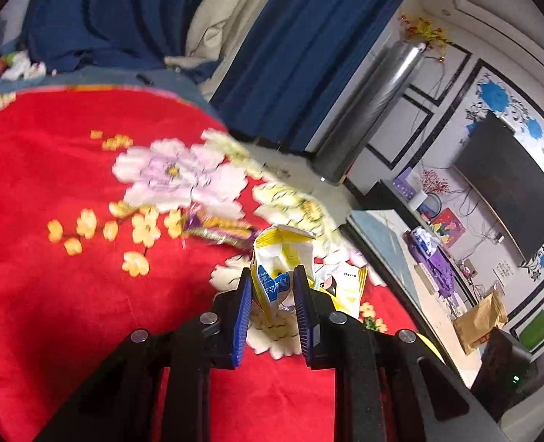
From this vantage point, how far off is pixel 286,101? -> 1750 mm
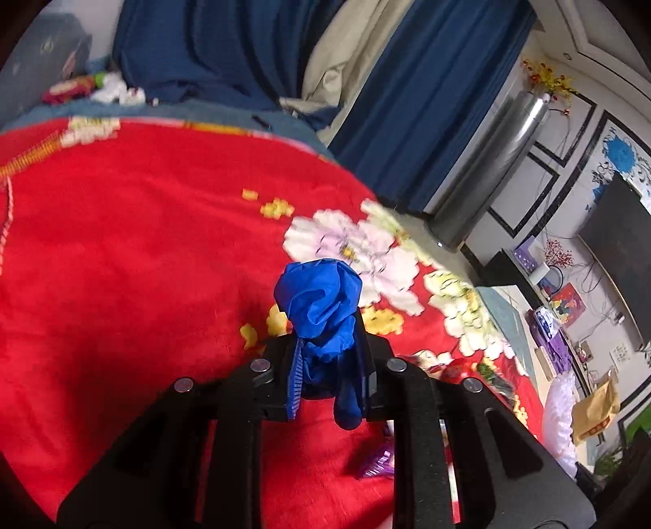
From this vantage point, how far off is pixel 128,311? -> 113 mm
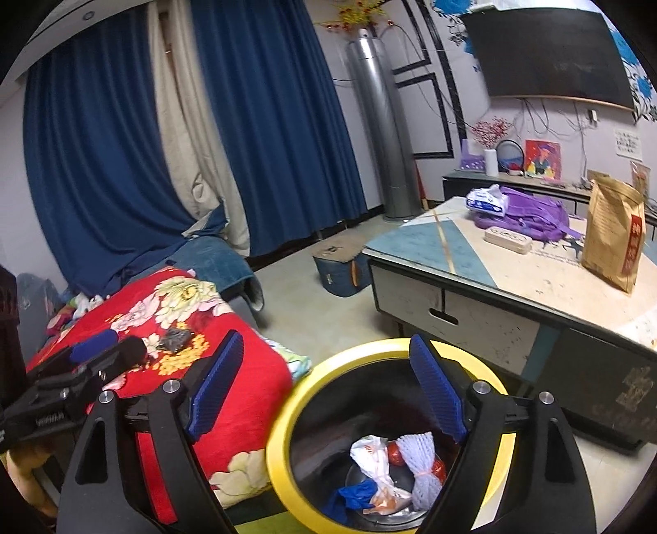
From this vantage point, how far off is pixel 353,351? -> 332 mm
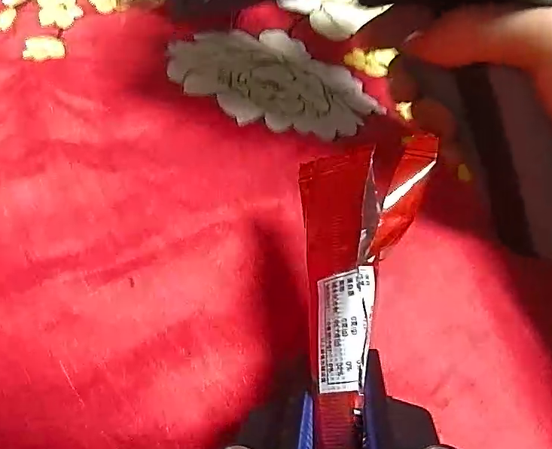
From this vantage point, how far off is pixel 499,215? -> 171 mm
